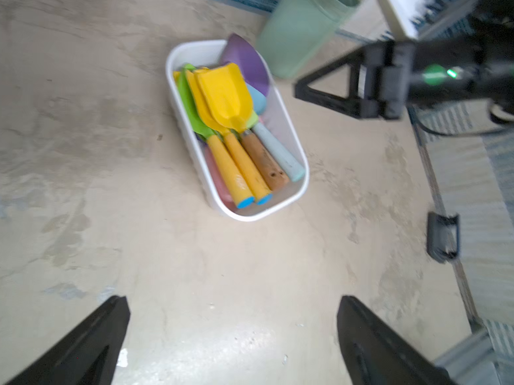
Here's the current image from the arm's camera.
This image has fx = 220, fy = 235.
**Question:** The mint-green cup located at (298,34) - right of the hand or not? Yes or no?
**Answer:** Yes.

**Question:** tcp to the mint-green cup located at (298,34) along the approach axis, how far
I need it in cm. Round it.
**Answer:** 37 cm.

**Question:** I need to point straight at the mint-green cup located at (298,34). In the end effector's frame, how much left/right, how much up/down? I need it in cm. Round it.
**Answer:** Right by 11 cm, up by 13 cm.

